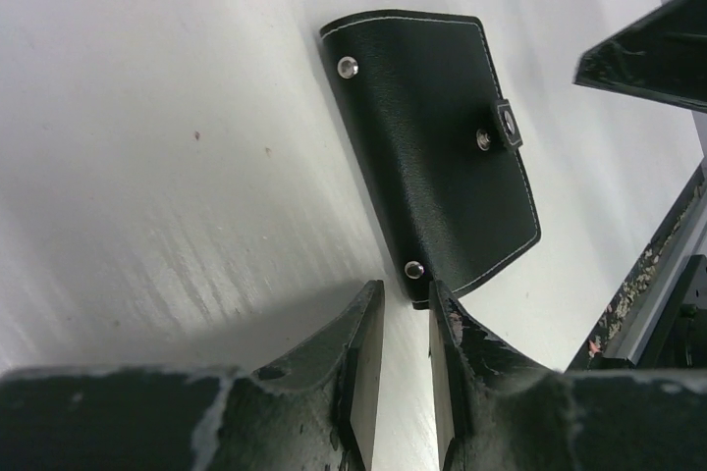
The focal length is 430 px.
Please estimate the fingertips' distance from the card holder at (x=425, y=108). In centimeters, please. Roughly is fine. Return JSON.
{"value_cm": 7}
